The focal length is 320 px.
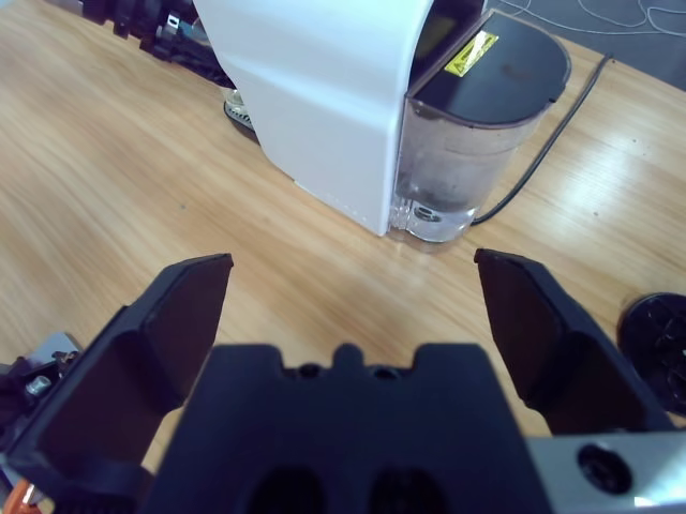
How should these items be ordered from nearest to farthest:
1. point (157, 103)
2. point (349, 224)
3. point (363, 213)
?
1. point (363, 213)
2. point (349, 224)
3. point (157, 103)

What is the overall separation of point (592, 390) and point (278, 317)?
0.884 feet

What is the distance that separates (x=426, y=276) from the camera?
0.32 metres

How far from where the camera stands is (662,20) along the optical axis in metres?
1.61

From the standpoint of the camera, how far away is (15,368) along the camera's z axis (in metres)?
0.27

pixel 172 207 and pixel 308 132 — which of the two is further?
pixel 172 207

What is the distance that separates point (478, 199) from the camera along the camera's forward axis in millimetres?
249

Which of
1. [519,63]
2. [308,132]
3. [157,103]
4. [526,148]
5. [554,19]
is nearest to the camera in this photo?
[519,63]

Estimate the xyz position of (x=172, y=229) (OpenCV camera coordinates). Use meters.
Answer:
(-0.198, -0.047, 0.351)

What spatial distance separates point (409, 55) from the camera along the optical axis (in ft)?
0.55

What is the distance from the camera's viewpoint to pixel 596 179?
35.2 centimetres

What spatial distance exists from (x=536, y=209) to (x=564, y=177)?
0.06m

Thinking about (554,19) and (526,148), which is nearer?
(526,148)

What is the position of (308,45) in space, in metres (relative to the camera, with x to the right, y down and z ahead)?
(-0.027, -0.142, 0.198)

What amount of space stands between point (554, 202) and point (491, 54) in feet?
0.69

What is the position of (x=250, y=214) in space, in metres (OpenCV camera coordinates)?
(-0.112, -0.064, 0.354)

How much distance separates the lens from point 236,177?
375mm

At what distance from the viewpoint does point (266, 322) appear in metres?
0.31

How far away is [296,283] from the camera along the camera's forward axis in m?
0.32

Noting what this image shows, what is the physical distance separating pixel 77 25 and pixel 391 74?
678 millimetres

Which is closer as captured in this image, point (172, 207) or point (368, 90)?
point (368, 90)

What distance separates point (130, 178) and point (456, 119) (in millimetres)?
386

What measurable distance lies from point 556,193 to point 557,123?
0.10 m
